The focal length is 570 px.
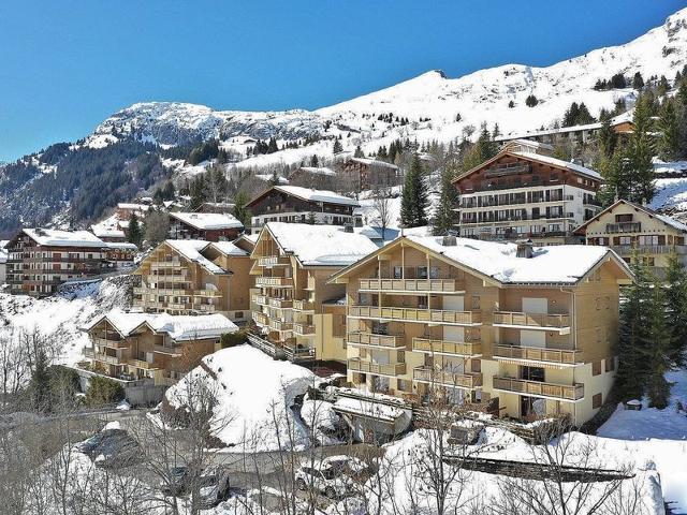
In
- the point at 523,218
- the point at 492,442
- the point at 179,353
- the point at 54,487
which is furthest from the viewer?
the point at 523,218

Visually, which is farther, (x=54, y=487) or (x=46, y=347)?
(x=46, y=347)

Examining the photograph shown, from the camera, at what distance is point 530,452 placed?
26.8 metres

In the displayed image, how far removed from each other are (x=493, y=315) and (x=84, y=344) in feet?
190

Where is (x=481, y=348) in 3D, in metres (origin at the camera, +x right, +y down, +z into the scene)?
(8.10, 5.33, 33.72)

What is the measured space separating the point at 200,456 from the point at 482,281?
20.1 meters

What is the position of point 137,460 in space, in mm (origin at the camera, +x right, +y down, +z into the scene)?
(-8915, 8822, 24891)

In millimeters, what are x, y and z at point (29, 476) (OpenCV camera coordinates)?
(-12549, 8773, 22938)

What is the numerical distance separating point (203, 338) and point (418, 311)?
24.2 metres

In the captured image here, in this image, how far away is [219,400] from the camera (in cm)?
4028

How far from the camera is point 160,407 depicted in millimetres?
43969

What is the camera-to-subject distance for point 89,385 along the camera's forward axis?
55906 mm

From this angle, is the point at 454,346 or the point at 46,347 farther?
the point at 46,347

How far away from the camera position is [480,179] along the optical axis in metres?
68.0

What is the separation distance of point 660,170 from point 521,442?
184 ft

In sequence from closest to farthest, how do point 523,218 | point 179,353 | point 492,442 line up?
point 492,442, point 179,353, point 523,218

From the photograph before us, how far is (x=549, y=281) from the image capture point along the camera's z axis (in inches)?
1207

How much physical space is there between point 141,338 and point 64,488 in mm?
36439

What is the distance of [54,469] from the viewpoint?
902 inches

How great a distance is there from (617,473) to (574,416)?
8269 millimetres

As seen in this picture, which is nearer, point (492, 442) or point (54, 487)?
point (54, 487)

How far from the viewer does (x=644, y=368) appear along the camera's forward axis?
32219mm

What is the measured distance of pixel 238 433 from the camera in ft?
120
